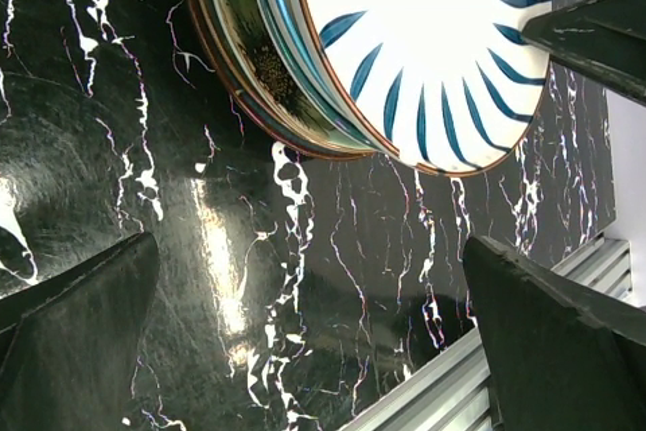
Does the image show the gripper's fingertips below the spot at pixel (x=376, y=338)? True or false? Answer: False
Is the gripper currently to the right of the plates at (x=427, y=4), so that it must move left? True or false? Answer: False
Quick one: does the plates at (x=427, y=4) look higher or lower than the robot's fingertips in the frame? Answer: Higher
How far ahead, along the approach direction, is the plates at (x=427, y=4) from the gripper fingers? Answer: Approx. 16.9 cm
